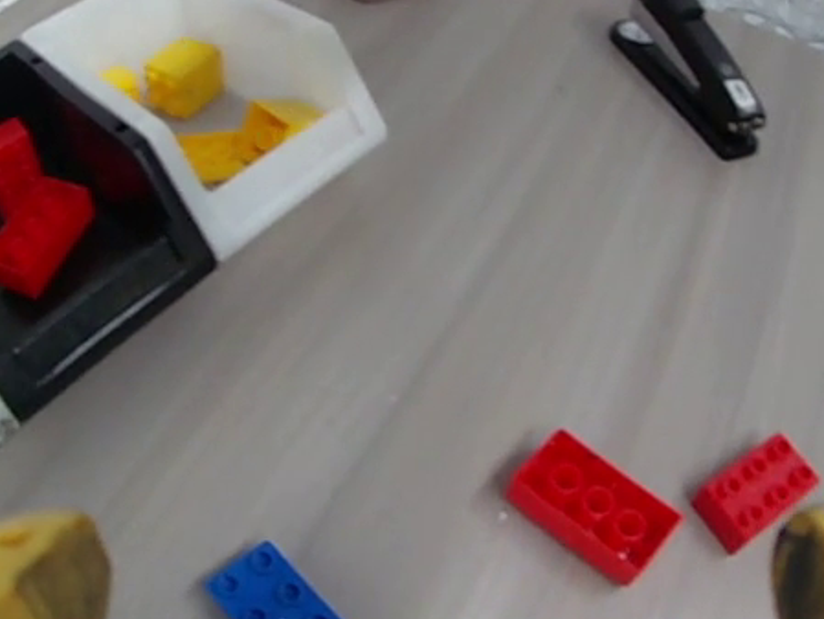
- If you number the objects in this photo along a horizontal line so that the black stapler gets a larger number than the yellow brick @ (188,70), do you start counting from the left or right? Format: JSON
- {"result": "left"}
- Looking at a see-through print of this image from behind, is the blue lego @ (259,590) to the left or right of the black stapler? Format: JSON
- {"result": "right"}
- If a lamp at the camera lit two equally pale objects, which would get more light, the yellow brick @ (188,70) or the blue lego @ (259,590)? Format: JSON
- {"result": "the blue lego"}
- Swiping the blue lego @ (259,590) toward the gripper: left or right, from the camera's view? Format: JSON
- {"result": "right"}
